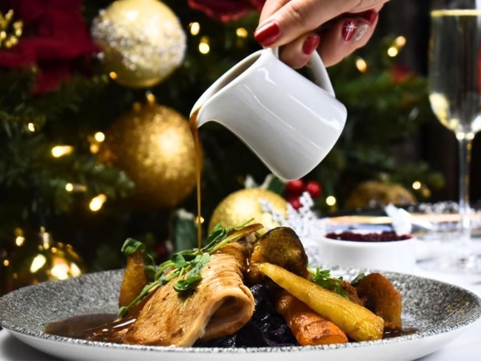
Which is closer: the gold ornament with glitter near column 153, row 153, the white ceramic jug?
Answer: The white ceramic jug
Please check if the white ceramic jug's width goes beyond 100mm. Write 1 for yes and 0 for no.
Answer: 0
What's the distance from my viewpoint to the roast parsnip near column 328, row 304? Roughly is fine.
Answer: 579mm
